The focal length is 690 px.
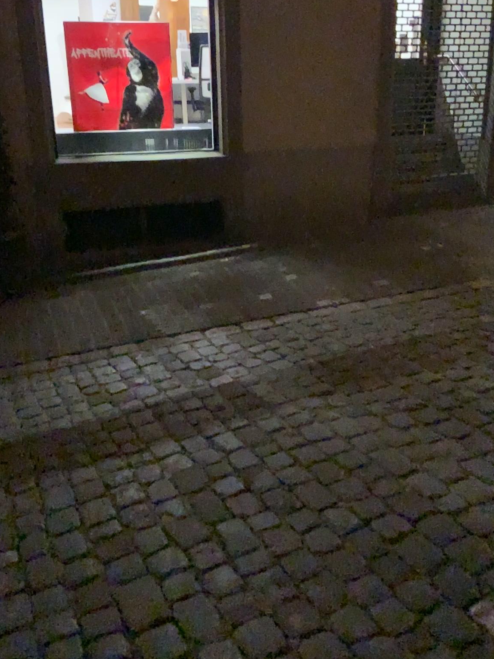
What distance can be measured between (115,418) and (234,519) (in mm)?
1123

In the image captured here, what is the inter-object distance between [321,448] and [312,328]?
61.6 inches

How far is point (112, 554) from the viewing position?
2334 mm

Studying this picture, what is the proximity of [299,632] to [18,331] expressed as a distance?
3390 mm

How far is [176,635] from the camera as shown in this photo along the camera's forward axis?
1943 mm

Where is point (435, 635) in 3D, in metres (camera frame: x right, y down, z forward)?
(0.50, 0.82, 1.86)

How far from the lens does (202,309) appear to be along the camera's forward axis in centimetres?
491

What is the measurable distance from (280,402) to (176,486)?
84 cm

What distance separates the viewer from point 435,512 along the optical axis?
2382 mm

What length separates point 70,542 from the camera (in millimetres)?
2428

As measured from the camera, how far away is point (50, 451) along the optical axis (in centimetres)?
312

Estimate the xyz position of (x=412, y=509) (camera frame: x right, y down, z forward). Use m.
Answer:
(0.58, 0.63, 2.42)

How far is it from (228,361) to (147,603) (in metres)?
2.01

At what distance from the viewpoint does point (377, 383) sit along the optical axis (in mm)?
3506

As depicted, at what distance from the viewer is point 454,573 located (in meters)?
2.08

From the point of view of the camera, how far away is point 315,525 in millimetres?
2386

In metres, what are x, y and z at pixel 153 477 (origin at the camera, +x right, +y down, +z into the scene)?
(-0.37, 0.60, 2.81)
